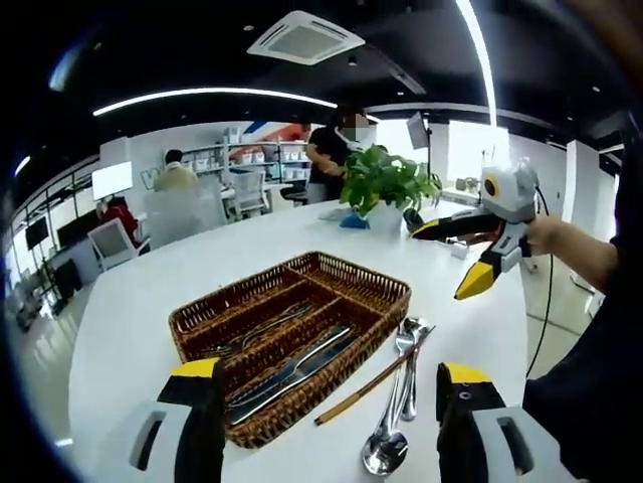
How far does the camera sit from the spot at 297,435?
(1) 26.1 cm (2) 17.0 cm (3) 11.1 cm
2
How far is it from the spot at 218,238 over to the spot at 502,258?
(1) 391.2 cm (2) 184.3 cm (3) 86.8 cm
3
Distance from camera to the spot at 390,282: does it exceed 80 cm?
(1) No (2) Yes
1
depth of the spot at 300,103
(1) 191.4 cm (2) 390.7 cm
2
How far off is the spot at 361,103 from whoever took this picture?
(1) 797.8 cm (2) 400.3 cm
2
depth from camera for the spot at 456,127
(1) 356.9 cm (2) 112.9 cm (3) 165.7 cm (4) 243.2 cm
1
